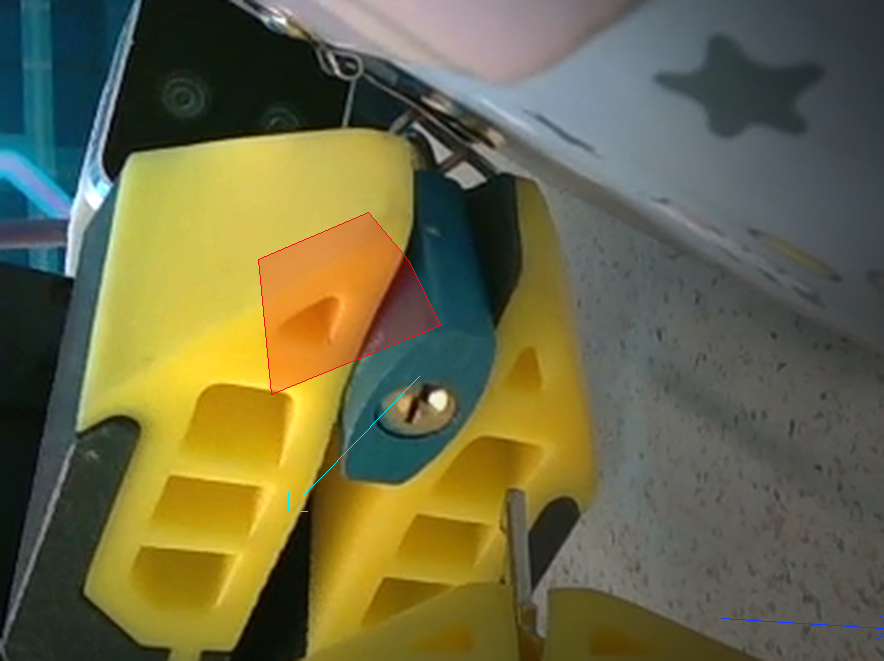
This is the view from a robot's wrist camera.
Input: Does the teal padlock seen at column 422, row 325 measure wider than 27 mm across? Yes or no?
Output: no
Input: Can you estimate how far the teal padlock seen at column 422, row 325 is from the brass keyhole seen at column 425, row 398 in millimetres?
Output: 9
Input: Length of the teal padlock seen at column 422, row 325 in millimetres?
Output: 29
